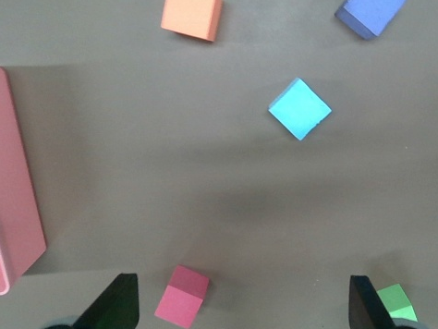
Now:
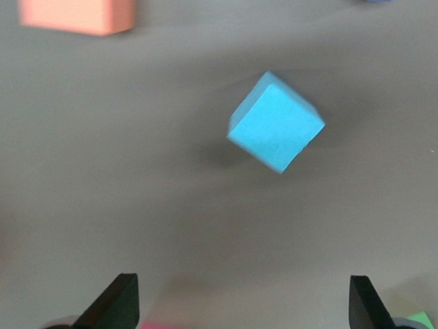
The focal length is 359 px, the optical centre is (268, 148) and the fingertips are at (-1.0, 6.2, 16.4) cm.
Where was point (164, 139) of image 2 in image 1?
[224, 113]
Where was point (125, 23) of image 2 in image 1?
[213, 36]
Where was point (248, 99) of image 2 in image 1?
[283, 91]
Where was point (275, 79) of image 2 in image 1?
[301, 81]
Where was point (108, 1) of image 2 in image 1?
[211, 20]
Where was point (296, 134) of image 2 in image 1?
[312, 114]
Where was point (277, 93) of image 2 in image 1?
[303, 86]
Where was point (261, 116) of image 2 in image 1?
[292, 99]
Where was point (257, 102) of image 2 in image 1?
[290, 90]
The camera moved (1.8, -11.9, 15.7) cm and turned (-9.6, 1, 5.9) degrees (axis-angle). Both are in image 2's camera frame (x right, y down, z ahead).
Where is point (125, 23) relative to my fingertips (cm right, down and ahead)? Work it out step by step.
Match in image 1: (213, 36)
Lens distortion: small
With the camera's turn undone = (213, 36) rotated by (9.6, -1, -5.9) degrees = (187, -27)
Parallax in x = 187 - 125 = 62 px
Pixels from centre = 187 - 268 = -81 px
Depth = (focal length * move right - pixels from centre * move ahead) / parallax = (359 * 1.8 - (-81) * 15.7) / 62 = (646.2 - (-1271.7)) / 62 = 1917.9 / 62 = 30.9 cm
Right of the camera = (x - centre x) * depth / focal length = (125 - 268) * 30.9 / 359 = -12.3 cm
Down from the camera = (y - centre y) * depth / focal length = (23 - 148) * 30.9 / 359 = -10.8 cm
From the fingertips = (right, down, depth) - fingertips = (-12.3, -10.8, 30.9) - (-1.0, 6.2, 16.4) = (-11.3, -17.0, 14.5) cm
Is that point where the fingertips would close? no
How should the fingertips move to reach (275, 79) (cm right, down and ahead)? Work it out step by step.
Match in image 1: (301, 81)
Lens distortion: small
With the camera's turn undone = (301, 81) rotated by (9.6, -1, -5.9) degrees = (286, 13)
Parallax in y = 13 - 79 = -66 px
Pixels from centre = 13 - 148 = -135 px
Depth = (focal length * move down - pixels from centre * move ahead) / parallax = (359 * (-11.9) - (-135) * 15.7) / (-66) = (-4272.1 - (-2119.5)) / (-66) = -2152.6 / (-66) = 32.6 cm
Right of the camera = (x - centre x) * depth / focal length = (275 - 268) * 32.6 / 359 = 0.6 cm
Down from the camera = (y - centre y) * depth / focal length = (79 - 148) * 32.6 / 359 = -6.3 cm
From the fingertips = (right, down, depth) - fingertips = (0.6, -6.3, 32.6) - (-1.0, 6.2, 16.4) = (1.6, -12.5, 16.2) cm
Is that point where the fingertips would close? no
